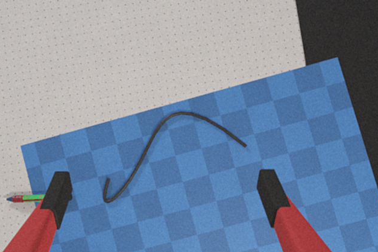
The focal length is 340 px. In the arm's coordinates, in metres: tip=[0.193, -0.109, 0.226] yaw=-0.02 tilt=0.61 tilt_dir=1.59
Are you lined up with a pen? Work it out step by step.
Pen: pixel (28, 198)
Going straight down, the gripper lands at: (169, 166)
Gap right in the picture ≈ -0.180 m
Gap up in the picture ≈ -0.040 m
Picture right, in the arm's axes = (cos(yaw), sin(yaw)) = (cos(-0.02), sin(-0.02)) = (1.000, -0.020)
Picture up, in the arm's axes = (-sin(yaw), cos(yaw)) = (0.020, 1.000)
Move = gap right * picture right + gap up * picture up = -0.180 * (1.000, -0.020) + (-0.040) * (0.020, 1.000) = (-0.181, -0.036) m
New position = tip + move = (0.193, -0.109) + (-0.181, -0.036) = (0.012, -0.145) m
Length of the move = sqrt((-0.181)^2 + (-0.036)^2) = 0.185 m
Lined up (within 0.02 m)? 0.185 >= 0.02, so no
